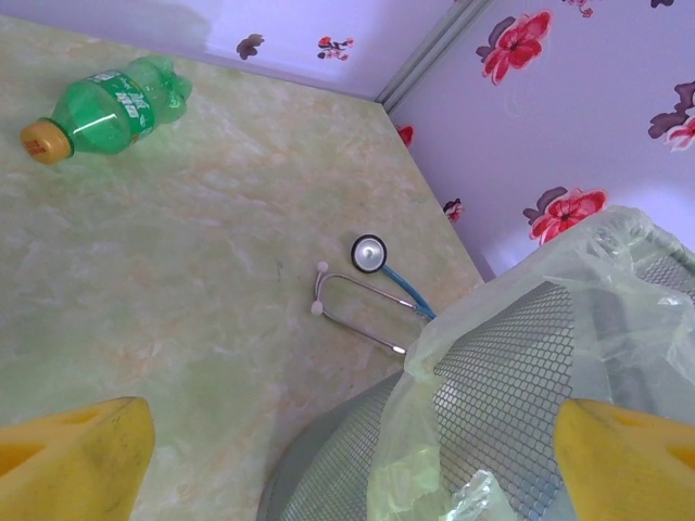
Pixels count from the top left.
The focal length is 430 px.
Which way should a wrist camera swing, right or left, to re-center its view from the stethoscope located at (x=367, y=254) to the green bottle located at (x=110, y=109)?
=> Left
Which of the green bottle located at (x=110, y=109) or the stethoscope located at (x=367, y=254) would a wiper moving upward from the image's bottom border reach sooner?
=> The stethoscope
If you crop this photo a little at a time from the bottom edge, which of the green bottle located at (x=110, y=109) or the stethoscope located at (x=367, y=254) gets cut off first?
=> The stethoscope
Asked to hand over the right-hand one of the two as seen in the picture, which would you give, the stethoscope located at (x=367, y=254) or the green bottle located at (x=110, y=109)?
=> The stethoscope
